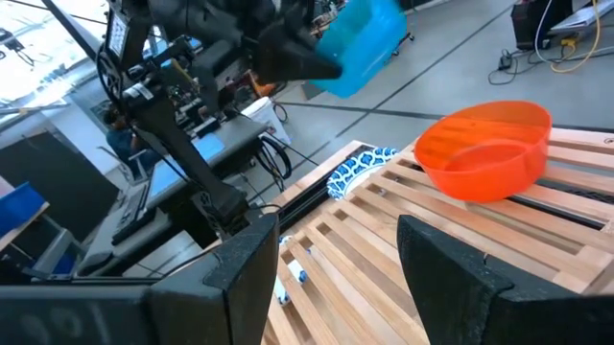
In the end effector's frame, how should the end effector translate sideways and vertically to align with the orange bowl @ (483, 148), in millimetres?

It's 184mm to the right and 40mm down in the gripper's frame.

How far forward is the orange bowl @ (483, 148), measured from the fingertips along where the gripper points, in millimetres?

Estimated 247mm.

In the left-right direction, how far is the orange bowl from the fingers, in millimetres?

Approximately 184mm to the right.

